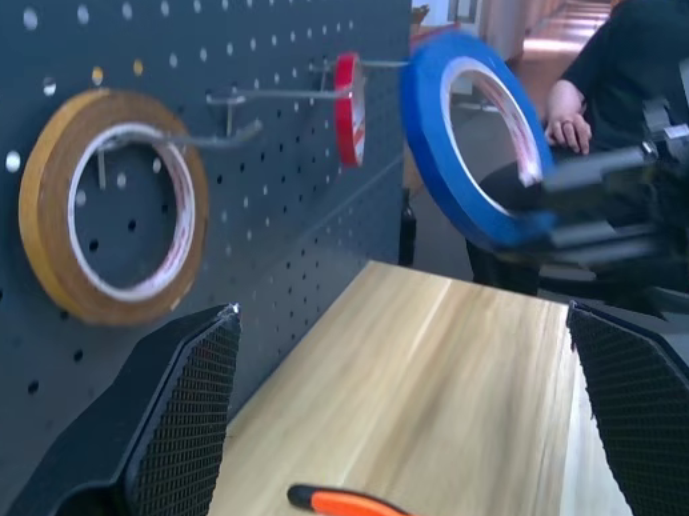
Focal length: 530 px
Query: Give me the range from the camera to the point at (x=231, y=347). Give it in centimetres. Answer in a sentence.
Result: The distance from the camera to the point at (x=231, y=347) is 10.0 centimetres.
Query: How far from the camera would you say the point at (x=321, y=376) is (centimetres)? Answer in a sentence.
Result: The depth of the point at (x=321, y=376) is 42.3 centimetres.
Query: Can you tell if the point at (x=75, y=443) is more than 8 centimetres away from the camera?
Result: no
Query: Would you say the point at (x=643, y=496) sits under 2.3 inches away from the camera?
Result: no
